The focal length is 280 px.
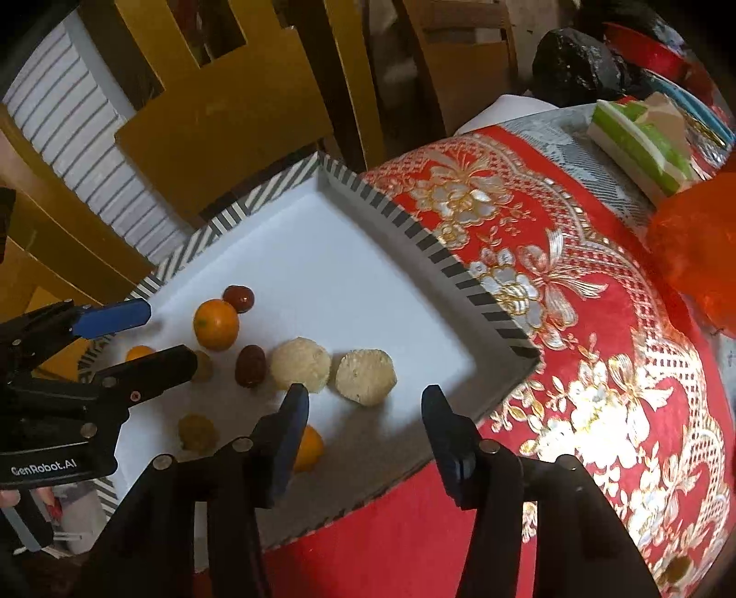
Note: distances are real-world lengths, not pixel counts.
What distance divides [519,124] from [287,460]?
40.1 centimetres

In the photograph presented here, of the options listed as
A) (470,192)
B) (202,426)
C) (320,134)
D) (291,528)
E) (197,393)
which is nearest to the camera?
(291,528)

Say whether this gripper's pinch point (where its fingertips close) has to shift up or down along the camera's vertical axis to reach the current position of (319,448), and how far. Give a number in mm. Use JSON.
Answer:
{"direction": "down", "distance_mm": 32}

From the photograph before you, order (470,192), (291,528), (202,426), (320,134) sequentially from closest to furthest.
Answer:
1. (291,528)
2. (202,426)
3. (470,192)
4. (320,134)

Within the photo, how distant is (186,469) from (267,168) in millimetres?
660

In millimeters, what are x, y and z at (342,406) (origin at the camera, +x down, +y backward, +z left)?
(53, -160, 12)

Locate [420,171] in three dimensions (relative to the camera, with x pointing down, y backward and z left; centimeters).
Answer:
(-13.2, -22.8, -5.2)

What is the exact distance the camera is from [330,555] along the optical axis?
125 millimetres

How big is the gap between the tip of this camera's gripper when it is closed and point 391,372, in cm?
2.1

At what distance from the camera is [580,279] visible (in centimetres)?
16.3

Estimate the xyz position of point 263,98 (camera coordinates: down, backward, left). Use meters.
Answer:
(-0.411, -0.389, 0.187)

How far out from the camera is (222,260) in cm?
22.5

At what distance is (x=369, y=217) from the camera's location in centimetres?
20.1

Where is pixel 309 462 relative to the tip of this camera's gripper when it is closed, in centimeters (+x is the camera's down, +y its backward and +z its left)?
(3.8, -0.1, 2.9)

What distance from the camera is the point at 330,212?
0.222 m

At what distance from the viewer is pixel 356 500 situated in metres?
0.123

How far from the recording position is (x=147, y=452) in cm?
16.5

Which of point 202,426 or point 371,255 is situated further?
point 371,255

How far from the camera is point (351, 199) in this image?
0.685 ft

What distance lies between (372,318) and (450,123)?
2.057 feet

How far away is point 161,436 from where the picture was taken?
0.169 m

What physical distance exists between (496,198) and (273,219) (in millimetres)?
194

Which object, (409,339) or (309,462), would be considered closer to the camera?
(309,462)

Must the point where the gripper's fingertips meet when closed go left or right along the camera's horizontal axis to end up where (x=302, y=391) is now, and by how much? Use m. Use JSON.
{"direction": "left", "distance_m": 0.026}

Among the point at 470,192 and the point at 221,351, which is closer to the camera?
the point at 221,351

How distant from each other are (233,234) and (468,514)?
26.9 cm

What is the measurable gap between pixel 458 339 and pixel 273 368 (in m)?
0.111
